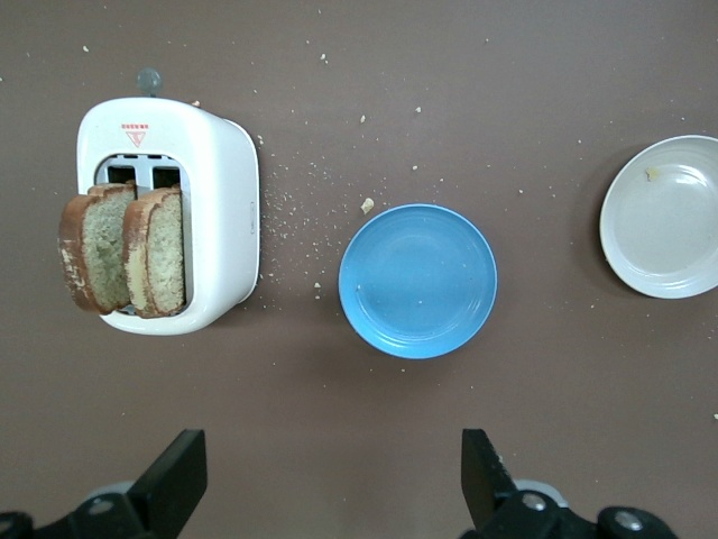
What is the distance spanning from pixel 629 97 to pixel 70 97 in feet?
2.239

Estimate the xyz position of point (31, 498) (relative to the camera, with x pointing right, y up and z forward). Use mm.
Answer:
(-487, -329, 636)

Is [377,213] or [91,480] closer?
[377,213]

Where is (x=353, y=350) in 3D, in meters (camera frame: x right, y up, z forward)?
(-0.012, -0.103, 0.586)

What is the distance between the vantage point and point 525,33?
51.0cm

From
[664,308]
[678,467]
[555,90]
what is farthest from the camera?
[678,467]

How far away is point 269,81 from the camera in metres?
0.523

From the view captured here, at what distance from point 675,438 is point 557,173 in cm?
41.0

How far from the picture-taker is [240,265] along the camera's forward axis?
0.478 metres

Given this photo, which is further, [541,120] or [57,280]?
[57,280]

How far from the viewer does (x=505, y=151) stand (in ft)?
1.754

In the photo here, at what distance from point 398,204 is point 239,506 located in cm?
49.4

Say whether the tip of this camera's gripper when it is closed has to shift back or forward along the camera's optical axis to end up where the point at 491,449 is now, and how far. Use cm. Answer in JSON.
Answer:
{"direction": "back", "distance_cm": 3.5}

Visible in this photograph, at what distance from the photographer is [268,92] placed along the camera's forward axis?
52.6cm

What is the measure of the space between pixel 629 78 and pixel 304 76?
1.281ft

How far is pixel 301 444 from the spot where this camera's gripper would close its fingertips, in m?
0.490

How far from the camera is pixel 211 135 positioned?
39.9 cm

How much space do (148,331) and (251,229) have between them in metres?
0.162

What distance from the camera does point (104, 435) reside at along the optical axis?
61.5 centimetres

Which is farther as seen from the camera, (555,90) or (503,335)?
(503,335)

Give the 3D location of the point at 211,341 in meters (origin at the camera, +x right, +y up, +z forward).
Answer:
(-0.205, -0.092, 0.587)

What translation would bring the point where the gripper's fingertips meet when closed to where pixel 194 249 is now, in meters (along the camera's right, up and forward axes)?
(-0.145, 0.085, 0.236)

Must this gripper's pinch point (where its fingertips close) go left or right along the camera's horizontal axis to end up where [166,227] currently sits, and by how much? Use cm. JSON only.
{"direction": "left", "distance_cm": 15.5}

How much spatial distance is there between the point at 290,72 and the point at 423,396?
17.80 inches

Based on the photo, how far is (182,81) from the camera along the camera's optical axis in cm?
52.5

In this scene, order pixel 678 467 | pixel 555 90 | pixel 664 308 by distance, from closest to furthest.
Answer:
pixel 555 90
pixel 664 308
pixel 678 467

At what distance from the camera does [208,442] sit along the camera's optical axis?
616 millimetres
